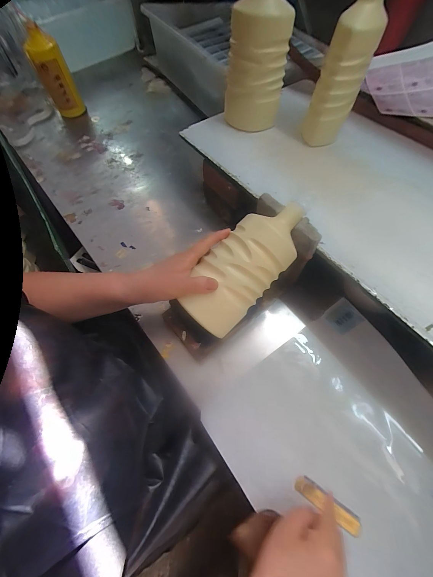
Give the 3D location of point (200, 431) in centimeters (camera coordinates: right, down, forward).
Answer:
(-2.5, 21.8, 37.1)

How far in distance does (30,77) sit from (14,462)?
3.215 feet

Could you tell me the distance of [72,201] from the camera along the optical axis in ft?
1.86

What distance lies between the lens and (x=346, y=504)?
33.5 cm

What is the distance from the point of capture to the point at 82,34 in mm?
836

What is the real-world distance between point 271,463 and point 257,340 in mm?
181

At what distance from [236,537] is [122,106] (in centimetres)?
96.7

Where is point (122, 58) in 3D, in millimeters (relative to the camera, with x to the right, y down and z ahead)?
(-283, -695, 733)

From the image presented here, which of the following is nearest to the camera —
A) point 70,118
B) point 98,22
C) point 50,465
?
point 50,465

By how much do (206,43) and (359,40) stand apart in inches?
17.13

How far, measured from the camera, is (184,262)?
13.89 inches

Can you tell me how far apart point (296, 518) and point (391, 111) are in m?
0.74

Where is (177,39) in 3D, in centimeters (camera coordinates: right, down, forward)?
(-8.5, -53.7, 52.3)

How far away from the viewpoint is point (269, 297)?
0.46 metres

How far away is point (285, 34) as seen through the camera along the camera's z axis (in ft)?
1.23

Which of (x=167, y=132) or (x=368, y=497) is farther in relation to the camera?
(x=167, y=132)

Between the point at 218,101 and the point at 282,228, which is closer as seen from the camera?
the point at 282,228

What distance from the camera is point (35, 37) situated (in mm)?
535

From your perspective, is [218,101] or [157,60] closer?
[218,101]

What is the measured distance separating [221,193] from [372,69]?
1.537 ft

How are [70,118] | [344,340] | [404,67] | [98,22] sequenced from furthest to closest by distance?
[98,22]
[70,118]
[404,67]
[344,340]

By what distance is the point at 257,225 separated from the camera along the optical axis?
0.35 m

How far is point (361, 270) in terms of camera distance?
359mm
